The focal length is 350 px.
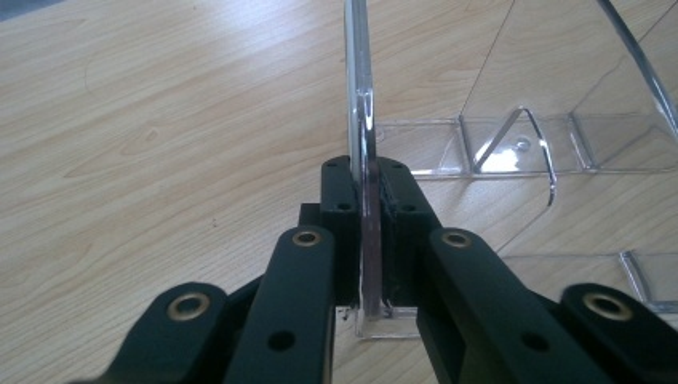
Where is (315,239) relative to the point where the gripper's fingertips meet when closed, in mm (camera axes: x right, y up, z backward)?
(-15, -9, 33)

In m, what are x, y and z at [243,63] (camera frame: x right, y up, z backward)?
(-0.077, 0.105, -0.281)

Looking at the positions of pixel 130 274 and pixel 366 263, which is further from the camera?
pixel 130 274

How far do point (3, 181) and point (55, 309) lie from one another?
0.11 meters

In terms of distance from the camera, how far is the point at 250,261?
206 millimetres

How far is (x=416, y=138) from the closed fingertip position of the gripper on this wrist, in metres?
0.14

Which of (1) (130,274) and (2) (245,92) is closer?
(1) (130,274)

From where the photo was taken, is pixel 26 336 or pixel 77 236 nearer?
pixel 26 336

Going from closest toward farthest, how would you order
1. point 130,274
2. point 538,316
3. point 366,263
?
point 538,316 < point 366,263 < point 130,274

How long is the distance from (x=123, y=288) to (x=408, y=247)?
189mm

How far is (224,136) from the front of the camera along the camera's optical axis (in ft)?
0.81

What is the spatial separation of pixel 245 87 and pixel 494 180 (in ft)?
0.64

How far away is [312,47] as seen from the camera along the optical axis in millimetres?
287

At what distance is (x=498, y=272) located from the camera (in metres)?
0.07

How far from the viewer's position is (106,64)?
0.935 ft

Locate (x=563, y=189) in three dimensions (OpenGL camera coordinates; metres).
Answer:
(0.144, 0.002, -0.221)

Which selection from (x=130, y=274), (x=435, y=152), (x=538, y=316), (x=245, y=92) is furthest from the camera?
(x=245, y=92)

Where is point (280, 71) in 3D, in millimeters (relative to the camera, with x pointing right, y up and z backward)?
(-47, 96, -276)

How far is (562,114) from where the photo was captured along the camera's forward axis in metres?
0.24

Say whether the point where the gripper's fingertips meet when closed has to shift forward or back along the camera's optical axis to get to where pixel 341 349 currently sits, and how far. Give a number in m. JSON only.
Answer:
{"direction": "forward", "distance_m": 0.072}

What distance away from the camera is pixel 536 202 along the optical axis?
218 millimetres

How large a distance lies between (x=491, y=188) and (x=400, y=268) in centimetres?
16.3

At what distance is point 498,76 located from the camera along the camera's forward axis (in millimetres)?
264

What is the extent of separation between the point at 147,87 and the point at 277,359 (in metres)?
0.28

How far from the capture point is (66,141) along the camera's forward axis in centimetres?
25.0

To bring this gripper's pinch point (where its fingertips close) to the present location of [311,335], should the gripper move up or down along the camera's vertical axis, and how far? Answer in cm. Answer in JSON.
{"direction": "down", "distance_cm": 2.0}
